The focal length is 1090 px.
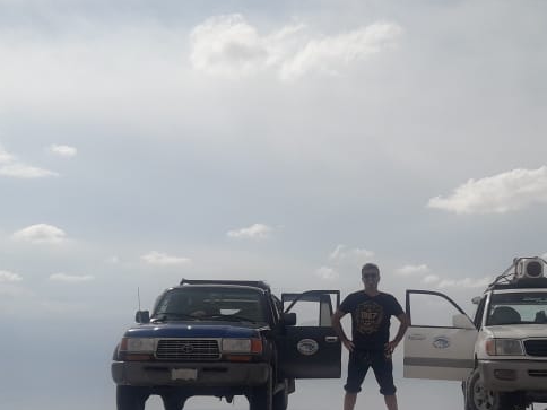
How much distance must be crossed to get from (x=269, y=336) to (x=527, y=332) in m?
3.31

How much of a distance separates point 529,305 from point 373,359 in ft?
10.1

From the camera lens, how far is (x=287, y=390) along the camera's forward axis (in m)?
16.1

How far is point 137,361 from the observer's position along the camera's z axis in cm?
1327

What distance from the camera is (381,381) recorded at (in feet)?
41.5

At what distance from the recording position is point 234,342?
13.2 metres

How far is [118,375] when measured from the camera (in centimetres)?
1325

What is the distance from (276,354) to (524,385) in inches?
134

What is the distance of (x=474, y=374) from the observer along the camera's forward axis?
45.3ft

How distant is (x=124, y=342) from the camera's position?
13319 mm

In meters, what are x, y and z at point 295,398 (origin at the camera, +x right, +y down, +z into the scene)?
(0.42, 3.76, 20.96)

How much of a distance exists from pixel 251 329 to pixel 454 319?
111 inches

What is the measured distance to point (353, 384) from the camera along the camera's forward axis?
12683 millimetres

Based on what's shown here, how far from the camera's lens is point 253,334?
1326 cm

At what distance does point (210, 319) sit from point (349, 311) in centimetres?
237

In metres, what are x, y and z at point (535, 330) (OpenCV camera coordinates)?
(3.28, 1.57, 13.38)

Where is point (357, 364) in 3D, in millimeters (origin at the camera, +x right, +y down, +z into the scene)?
(987, 1874, 12667)
